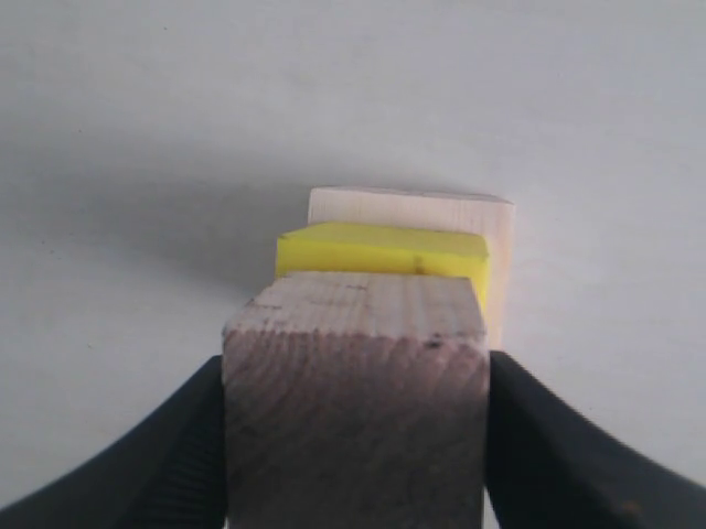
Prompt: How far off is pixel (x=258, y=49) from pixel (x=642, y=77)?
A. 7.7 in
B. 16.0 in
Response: A.

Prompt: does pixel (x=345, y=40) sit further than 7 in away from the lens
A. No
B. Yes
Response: B.

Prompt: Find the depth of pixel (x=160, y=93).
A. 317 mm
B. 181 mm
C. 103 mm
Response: A.

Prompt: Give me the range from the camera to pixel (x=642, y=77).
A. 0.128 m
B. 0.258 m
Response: B.

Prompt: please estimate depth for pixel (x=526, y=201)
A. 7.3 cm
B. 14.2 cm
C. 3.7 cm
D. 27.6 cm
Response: D.

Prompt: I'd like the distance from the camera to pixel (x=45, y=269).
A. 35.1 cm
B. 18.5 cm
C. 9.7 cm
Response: A.

